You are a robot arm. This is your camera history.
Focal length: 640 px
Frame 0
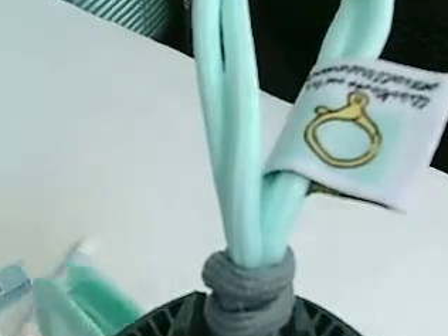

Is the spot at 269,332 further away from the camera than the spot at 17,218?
No

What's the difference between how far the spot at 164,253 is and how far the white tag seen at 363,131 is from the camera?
323mm more distance.

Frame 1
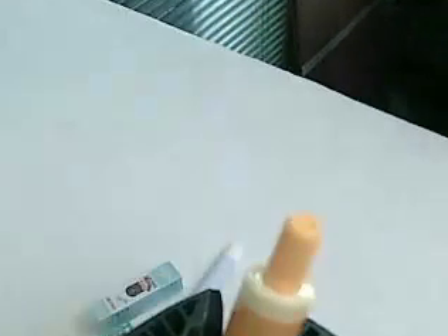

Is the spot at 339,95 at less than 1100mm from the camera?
Yes

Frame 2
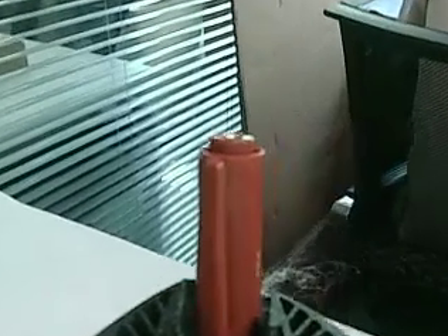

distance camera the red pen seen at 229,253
Its depth is about 124mm.

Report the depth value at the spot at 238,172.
122mm from the camera.

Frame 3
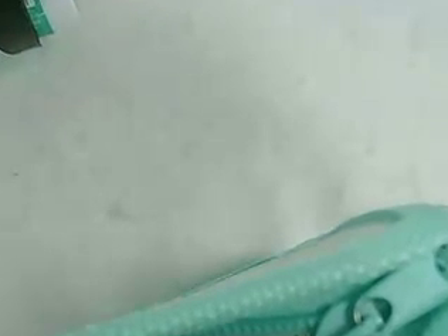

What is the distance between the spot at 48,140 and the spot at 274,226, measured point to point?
Straight line: 109mm.

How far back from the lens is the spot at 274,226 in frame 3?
About 290mm from the camera.

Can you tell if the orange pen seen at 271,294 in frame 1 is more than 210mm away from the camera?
No

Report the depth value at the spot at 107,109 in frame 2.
Approximately 1046mm.

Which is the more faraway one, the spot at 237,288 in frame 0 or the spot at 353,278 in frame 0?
The spot at 353,278 in frame 0 is the more distant one.

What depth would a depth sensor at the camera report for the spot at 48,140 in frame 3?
Roughly 297mm.

